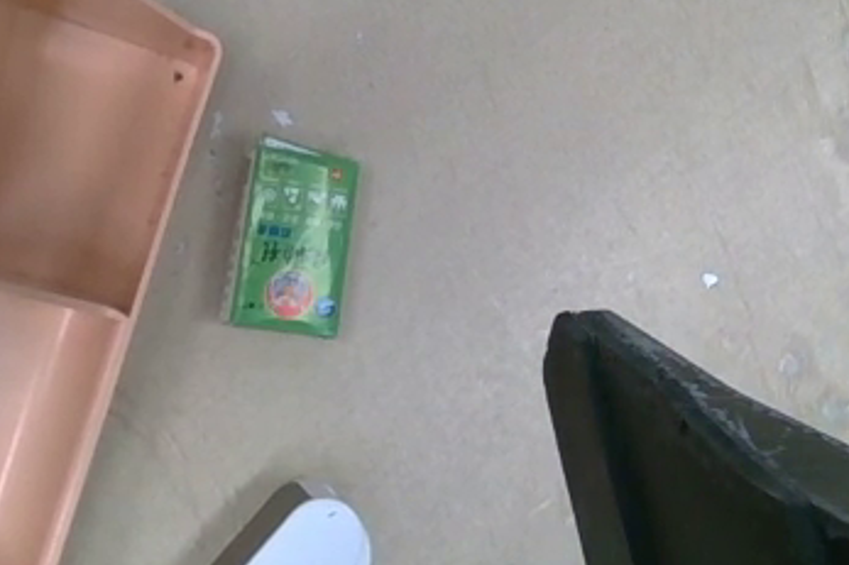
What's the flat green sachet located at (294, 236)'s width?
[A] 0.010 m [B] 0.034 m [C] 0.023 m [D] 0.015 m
[B]
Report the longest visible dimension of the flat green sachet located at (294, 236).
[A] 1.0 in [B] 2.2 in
[B]
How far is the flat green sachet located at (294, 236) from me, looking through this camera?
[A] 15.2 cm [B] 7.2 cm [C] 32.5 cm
[C]
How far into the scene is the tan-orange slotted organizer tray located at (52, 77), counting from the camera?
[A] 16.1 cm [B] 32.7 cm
[B]
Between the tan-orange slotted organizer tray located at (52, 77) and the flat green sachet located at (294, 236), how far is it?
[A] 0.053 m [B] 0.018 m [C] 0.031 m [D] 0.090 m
[D]
